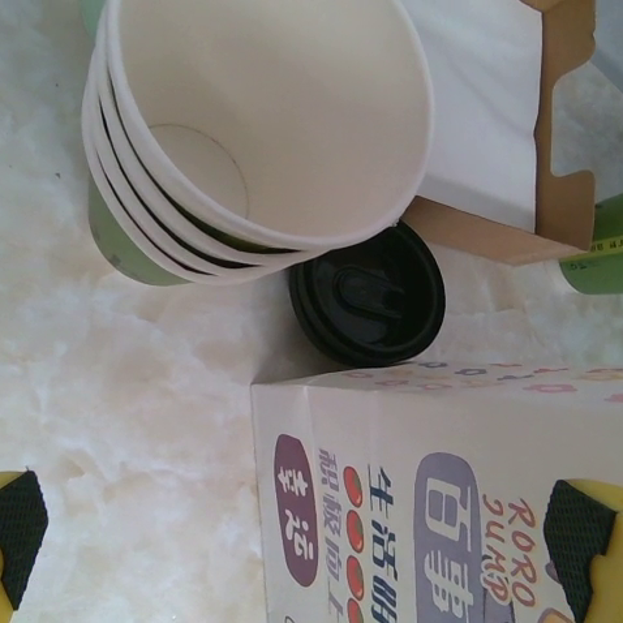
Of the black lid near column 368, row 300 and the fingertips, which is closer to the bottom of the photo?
the fingertips
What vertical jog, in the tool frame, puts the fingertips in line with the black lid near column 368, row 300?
down by 49 mm
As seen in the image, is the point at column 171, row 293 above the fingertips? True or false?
true
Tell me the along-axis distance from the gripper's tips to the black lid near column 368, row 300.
197 mm
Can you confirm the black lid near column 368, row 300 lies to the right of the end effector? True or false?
true
